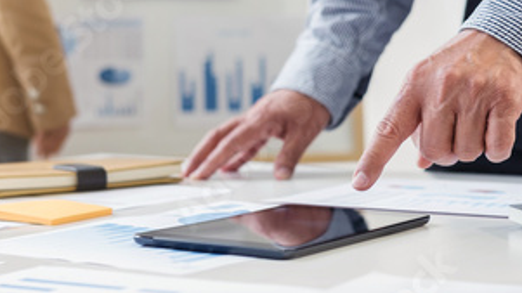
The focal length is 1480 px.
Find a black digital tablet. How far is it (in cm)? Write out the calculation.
Position in the image: (285, 233)
Edges: (136, 240), (427, 219)
Size in the image = √((427 - 136)² + (240 - 219)²) = 292 px
Physical size ≈ 20.5 cm
Distance = focal length × physical size / size in the image = 1480 × 20.5 / 292 = 103.9 cm
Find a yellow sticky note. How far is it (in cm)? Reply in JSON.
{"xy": [44, 212], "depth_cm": 117.0}
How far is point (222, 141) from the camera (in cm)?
154.5
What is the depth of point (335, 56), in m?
1.582
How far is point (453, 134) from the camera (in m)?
1.101
